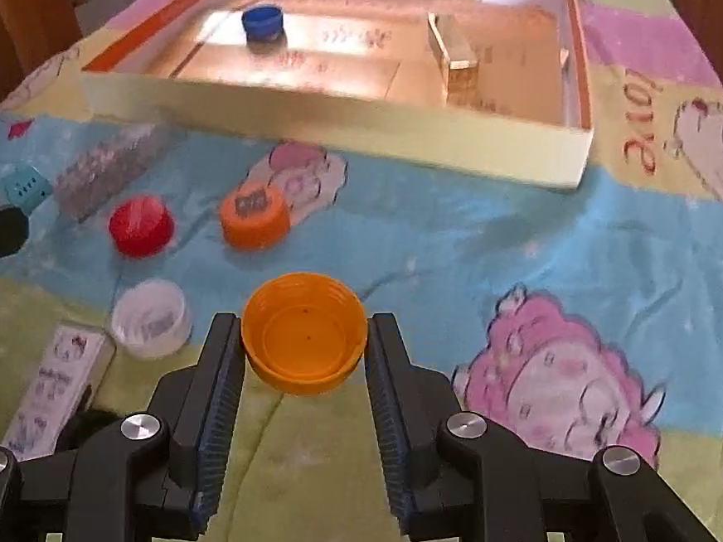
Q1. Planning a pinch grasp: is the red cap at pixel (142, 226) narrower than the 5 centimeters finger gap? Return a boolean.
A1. True

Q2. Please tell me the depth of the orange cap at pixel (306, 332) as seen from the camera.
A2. Estimated at 11.6 centimeters.

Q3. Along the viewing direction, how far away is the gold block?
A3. Somewhere near 28.7 centimeters.

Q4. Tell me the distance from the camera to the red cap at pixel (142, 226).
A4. Roughly 22.2 centimeters from the viewpoint.

